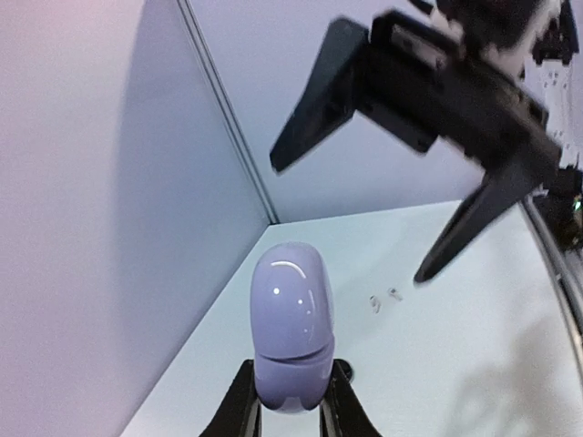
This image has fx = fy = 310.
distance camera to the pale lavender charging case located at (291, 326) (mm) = 68
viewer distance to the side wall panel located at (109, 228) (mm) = 497
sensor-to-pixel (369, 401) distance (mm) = 363
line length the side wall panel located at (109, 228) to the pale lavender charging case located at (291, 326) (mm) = 538
